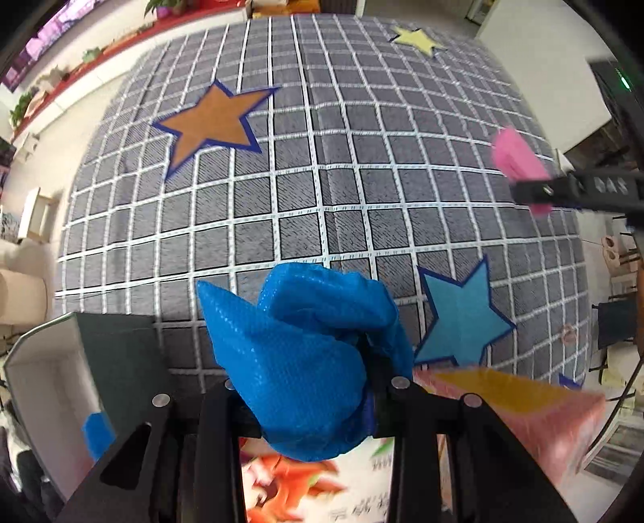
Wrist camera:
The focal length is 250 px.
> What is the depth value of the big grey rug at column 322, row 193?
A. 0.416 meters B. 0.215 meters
B
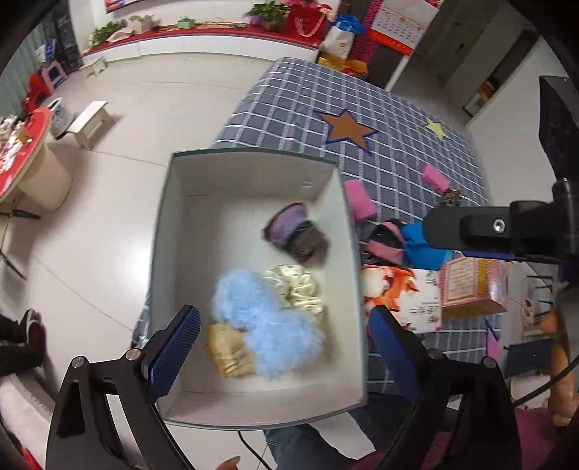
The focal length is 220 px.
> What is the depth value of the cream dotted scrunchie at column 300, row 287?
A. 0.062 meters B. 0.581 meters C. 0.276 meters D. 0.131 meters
C
